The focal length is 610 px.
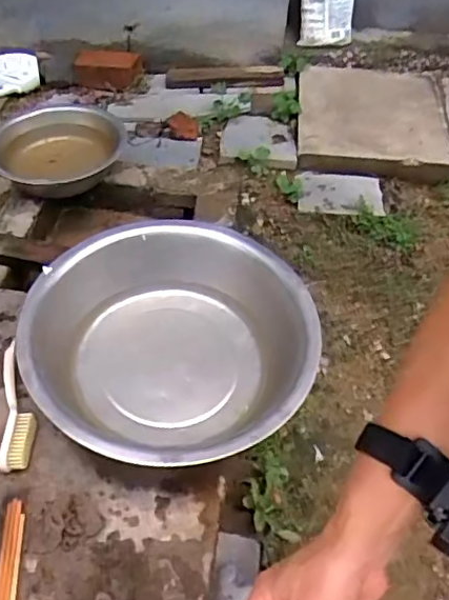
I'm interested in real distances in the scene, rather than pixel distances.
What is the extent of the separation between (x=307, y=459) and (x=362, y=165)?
1120mm

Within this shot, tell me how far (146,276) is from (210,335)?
6.00 inches

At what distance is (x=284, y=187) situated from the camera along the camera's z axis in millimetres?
2070

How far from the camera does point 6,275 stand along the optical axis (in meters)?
1.492

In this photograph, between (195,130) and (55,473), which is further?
(195,130)

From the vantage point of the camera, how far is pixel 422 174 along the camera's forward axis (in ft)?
6.983

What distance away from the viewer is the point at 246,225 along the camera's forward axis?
76.06 inches

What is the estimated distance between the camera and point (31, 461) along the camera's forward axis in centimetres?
88.7

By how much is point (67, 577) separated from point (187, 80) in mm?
2089

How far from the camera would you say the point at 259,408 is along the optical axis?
95.1cm

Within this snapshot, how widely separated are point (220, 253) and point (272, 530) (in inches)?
24.52

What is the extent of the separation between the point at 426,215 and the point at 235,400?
4.392 ft

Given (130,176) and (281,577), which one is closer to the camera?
(281,577)

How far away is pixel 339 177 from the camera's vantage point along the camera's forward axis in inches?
82.74

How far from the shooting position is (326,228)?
1985mm

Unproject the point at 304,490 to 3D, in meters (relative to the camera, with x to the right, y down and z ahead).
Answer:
(0.177, 0.426, 1.425)

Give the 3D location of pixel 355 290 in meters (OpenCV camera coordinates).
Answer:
(0.389, -0.033, 1.846)

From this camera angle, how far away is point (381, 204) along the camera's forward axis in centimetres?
203.5

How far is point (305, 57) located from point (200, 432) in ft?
6.812

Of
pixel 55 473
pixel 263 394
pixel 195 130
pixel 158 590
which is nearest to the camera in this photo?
pixel 158 590

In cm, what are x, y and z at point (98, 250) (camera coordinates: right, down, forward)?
(-21.7, -8.6, 102.5)

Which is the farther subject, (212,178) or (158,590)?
(212,178)

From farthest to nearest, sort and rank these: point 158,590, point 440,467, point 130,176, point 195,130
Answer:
point 195,130, point 130,176, point 158,590, point 440,467
